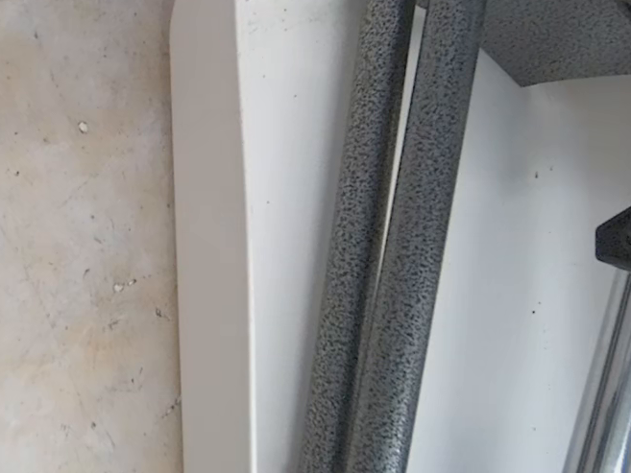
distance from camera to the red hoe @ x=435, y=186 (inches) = 10.9
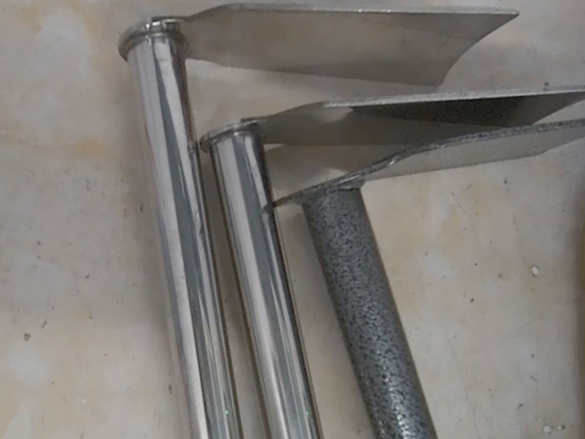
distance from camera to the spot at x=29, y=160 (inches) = 7.8
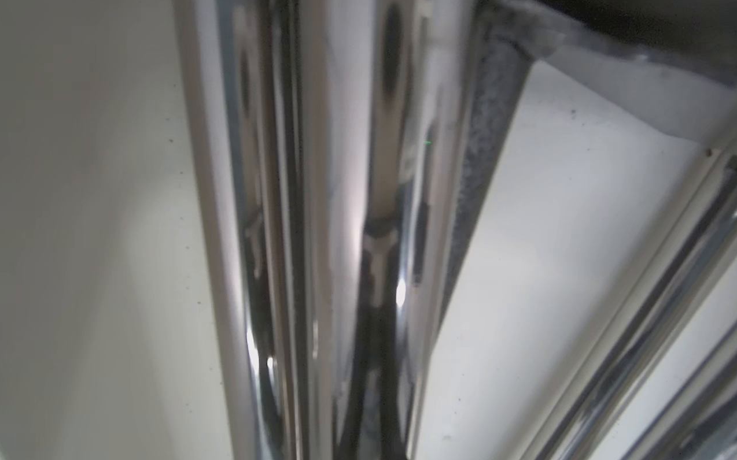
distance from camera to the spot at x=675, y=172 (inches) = 6.0
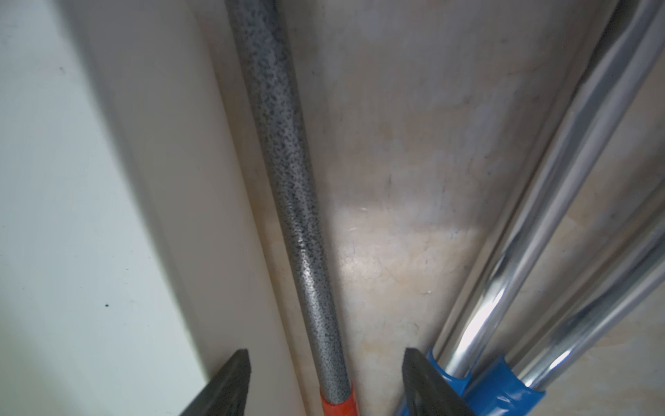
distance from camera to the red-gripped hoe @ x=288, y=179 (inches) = 4.2
